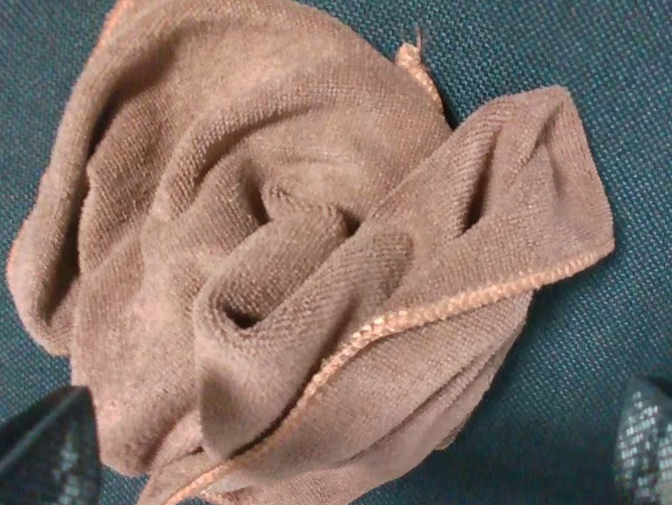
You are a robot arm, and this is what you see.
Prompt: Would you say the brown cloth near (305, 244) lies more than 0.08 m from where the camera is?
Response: Yes.

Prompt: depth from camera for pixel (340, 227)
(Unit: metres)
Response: Estimated at 0.170 m.

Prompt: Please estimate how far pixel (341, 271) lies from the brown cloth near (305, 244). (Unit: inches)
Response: Roughly 0.5 in.

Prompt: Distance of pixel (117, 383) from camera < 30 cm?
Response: Yes.

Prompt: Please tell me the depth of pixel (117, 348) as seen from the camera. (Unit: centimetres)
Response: Its depth is about 18.3 cm.

